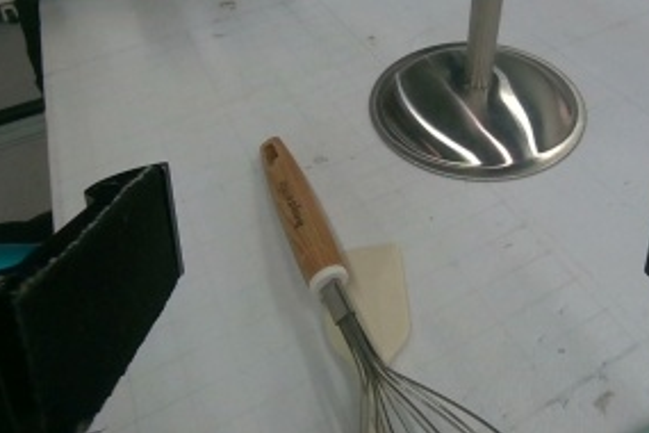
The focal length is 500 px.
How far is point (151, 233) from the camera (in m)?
0.083
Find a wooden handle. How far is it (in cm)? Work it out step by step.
Location: (308, 229)
Edges: (280, 220), (320, 204)
Apparent span = √((320 - 280)² + (220 - 204)²) = 43 px
Actual span ≈ 2.3 cm
Distance = focal length · actual span / apparent span = 500 · 2.3 / 43 = 26.7 cm
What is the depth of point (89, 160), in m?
0.336
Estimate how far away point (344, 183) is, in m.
0.305
